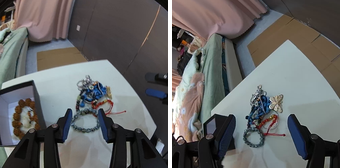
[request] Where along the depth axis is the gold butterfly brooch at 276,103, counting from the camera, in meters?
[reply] 0.220 m.
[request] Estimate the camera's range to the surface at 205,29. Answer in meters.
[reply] 1.245 m.
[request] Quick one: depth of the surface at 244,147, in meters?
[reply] 0.246 m.
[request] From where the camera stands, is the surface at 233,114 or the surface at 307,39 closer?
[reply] The surface at 233,114.
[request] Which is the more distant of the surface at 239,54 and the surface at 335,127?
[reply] The surface at 239,54.
